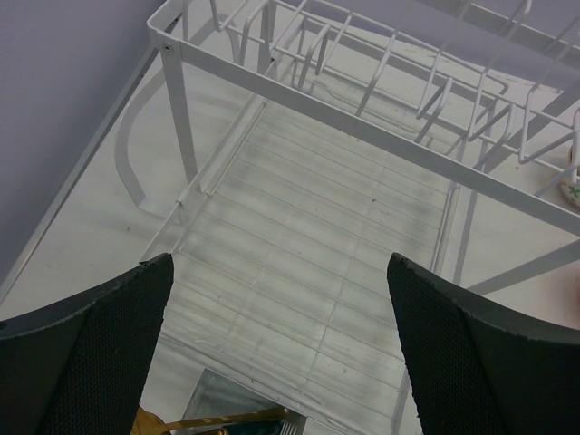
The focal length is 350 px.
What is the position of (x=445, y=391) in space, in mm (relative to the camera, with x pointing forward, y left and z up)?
(93, -40, -45)

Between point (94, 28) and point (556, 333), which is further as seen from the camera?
point (94, 28)

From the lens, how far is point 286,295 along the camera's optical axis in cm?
39.4

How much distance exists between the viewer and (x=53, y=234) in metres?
0.387

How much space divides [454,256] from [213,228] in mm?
303

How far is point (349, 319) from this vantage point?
39.4 centimetres

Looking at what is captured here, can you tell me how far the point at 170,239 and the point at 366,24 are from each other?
0.488 meters

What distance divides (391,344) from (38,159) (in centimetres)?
45.8

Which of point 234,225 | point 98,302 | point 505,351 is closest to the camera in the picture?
point 505,351

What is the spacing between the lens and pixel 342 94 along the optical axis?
0.537 m

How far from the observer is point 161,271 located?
13.8cm

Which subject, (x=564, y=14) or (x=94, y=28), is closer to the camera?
(x=94, y=28)

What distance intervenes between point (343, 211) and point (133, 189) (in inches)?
9.67

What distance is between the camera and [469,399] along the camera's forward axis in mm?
80

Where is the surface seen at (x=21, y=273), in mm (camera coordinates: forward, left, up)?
(367, 289, -56)

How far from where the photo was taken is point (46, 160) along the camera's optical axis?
16.64 inches

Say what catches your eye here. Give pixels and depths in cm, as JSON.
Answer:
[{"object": "dish rack", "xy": [299, 263], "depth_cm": 41.2}]

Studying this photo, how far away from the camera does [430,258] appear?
0.441 meters
